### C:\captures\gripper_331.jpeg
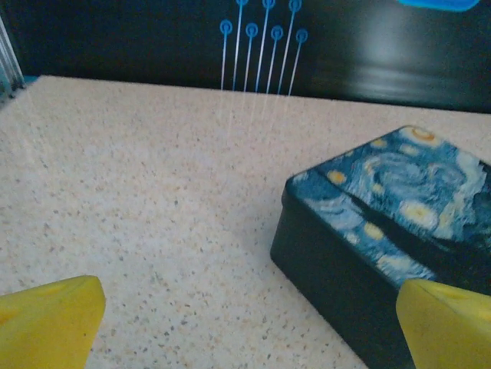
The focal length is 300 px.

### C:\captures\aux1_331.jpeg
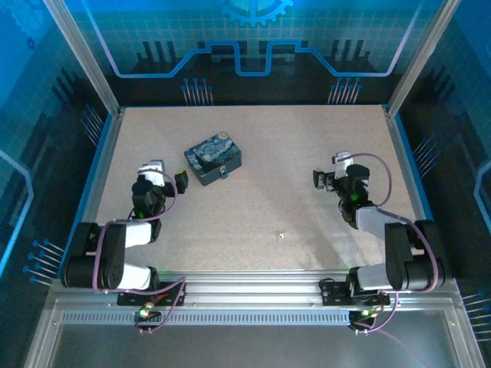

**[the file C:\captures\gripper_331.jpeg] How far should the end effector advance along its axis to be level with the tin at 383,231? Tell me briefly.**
7.5 cm.

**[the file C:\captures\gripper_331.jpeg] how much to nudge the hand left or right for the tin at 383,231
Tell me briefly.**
Close to 7.7 cm to the right.

